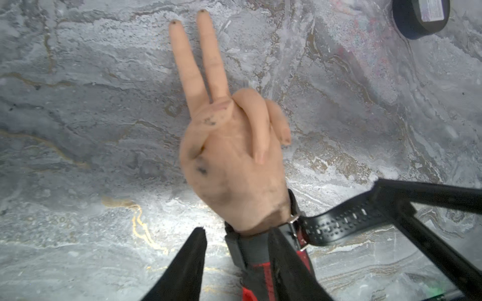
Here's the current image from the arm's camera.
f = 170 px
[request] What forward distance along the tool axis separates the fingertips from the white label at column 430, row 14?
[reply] The approach depth from the fingertips to the white label at column 430, row 14 is about 8.6 in.
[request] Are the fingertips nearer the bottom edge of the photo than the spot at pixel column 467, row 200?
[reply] Yes.
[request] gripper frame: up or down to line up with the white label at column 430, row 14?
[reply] In the gripper's frame, the vertical direction toward the white label at column 430, row 14 is up.
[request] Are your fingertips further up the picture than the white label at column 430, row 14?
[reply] No.
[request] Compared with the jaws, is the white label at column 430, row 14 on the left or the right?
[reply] Relative to the gripper, the white label at column 430, row 14 is on the right.
